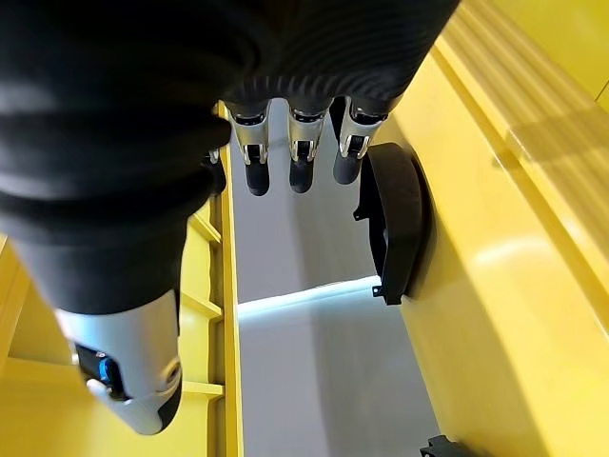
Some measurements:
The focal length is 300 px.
Prompt: Depth estimate for point (573,427), please. [centimeters]
Response: approx. 13.9 centimeters

Prompt: Say how far point (528,346) is from point (131,372). [centimeters]
Response: approx. 19.1 centimeters

Prompt: Estimate how far from the lens point (528,346) is. [centimeters]
Response: approx. 16.2 centimeters

Prompt: What's the camera depth reading for point (131,372), in centimeters?
Response: approx. 7.2 centimeters

Prompt: Measured from the camera, is point (163,301) farther than point (224,301)?
Response: no

Prompt: Range to point (379,48), in centimeters?
Response: approx. 7.2 centimeters

